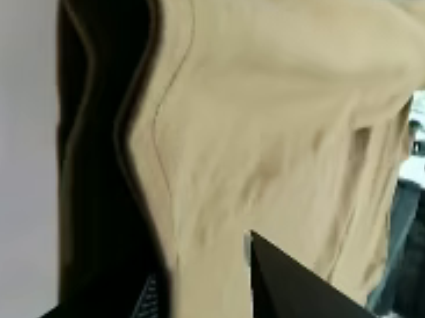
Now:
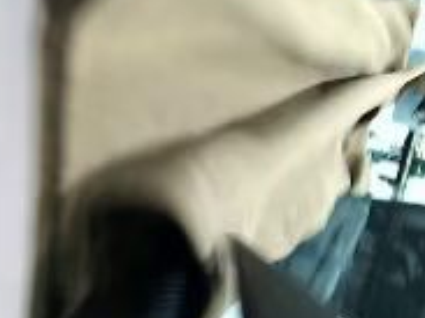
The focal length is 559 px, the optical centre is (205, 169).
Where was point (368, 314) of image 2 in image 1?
[424, 308]
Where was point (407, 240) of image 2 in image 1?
out of view
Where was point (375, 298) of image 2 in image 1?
out of view
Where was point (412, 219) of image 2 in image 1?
out of view
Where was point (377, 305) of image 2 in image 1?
out of view
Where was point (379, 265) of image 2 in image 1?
out of view
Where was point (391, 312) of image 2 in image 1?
out of view
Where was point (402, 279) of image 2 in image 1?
out of view
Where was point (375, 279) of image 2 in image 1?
out of view
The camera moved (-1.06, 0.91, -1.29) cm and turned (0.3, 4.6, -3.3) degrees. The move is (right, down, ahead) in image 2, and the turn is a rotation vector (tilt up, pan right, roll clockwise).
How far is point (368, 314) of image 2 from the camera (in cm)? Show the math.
In image 1: (424, 308)
Lens distortion: small
Without the rotation = (424, 308) rotated by (-0.3, -4.6, 3.3) degrees = (366, 318)
Parallax in y = 318 − 314 = 4 px, too small to triangulate
Estimated depth ≈ 180.5 cm
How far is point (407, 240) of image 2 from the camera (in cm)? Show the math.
In image 1: out of view, so can't triangulate
Estimated depth ≈ 178.1 cm
